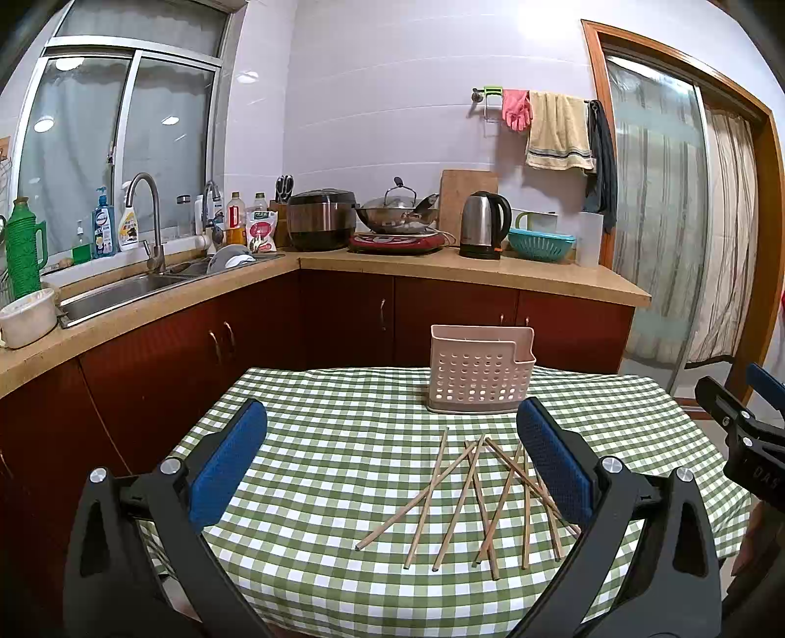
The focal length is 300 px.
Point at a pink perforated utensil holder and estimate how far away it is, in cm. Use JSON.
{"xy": [481, 368], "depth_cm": 48.2}
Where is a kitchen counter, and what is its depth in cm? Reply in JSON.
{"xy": [466, 270], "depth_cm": 81.0}
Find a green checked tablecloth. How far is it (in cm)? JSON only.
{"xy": [343, 441], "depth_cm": 44.4}
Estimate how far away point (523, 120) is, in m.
0.969
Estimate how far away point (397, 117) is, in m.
1.253
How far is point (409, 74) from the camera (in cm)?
114.9
